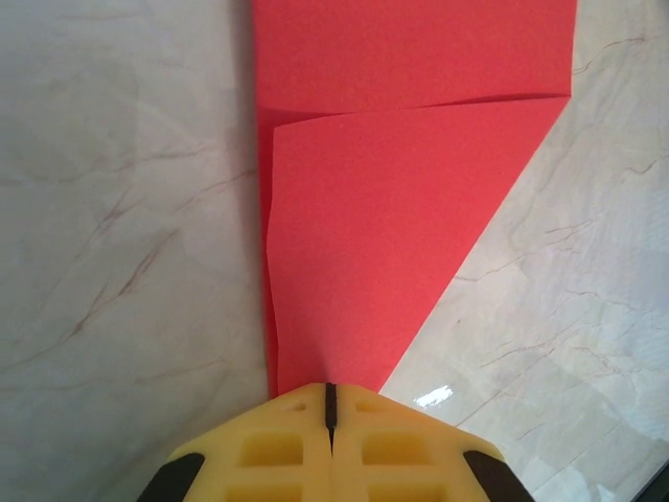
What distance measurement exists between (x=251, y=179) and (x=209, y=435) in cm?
4.4

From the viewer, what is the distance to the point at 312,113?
7.5cm

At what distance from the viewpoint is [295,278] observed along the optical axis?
8.1 centimetres

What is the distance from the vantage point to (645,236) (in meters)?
0.19

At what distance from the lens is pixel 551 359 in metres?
0.16

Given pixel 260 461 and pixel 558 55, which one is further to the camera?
pixel 558 55

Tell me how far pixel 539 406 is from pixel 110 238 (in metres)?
0.17

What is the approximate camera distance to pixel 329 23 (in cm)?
7.2

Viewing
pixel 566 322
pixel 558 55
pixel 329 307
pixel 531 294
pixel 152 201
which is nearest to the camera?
pixel 152 201

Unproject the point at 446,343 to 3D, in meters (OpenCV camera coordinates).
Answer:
(0.034, 0.026, 0.118)

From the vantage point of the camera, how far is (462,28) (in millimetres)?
90

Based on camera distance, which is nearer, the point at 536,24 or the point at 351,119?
the point at 351,119

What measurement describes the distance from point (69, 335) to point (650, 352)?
0.945 feet

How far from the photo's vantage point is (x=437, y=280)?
10.6 centimetres

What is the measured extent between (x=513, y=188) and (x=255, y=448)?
3.80 inches

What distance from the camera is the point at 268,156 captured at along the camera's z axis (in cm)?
7.3

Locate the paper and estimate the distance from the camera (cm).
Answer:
(398, 241), 9.4 cm

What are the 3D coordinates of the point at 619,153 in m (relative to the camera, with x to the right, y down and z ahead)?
(0.108, -0.037, 0.151)
